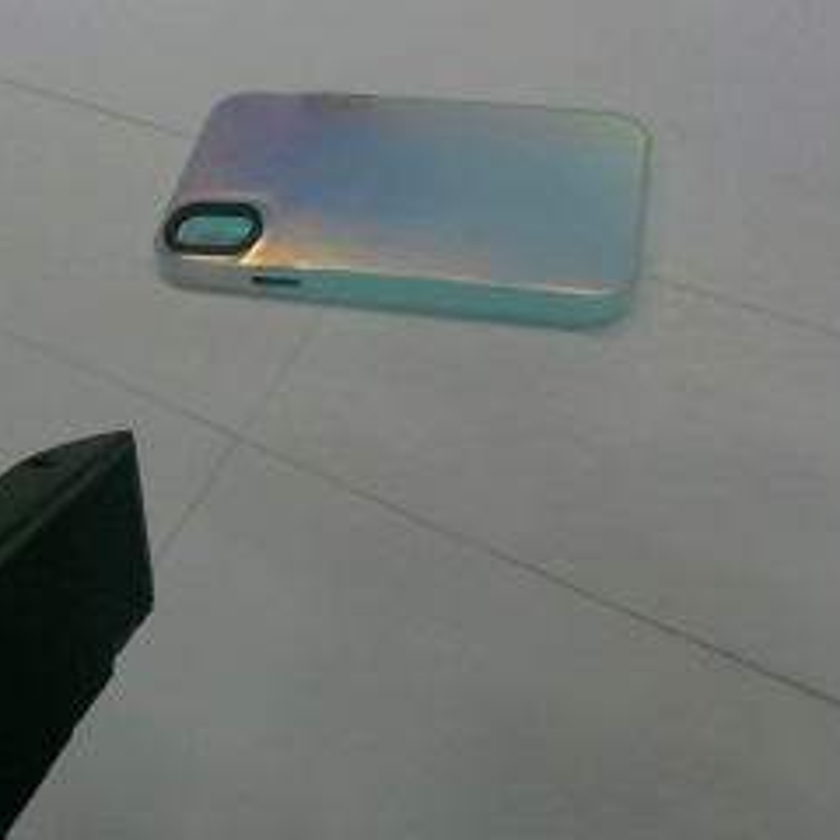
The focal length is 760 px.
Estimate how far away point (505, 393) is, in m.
0.21
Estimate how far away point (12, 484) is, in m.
0.08
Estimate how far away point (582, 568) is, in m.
0.18
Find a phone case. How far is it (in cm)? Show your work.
Location: (407, 208)
Endpoints: (179, 180), (645, 225)
Apparent span = √((645 - 179)² + (225 - 180)²) = 468 px
Actual span ≈ 14.9 cm
Depth = focal length × actual span / apparent span = 760 × 14.9 / 468 = 24.2 cm
